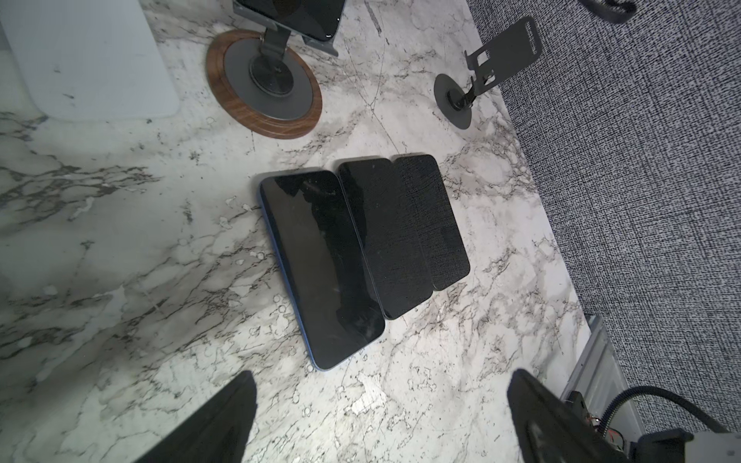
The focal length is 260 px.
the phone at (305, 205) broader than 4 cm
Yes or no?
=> Yes.
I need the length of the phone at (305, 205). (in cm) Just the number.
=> 14.5
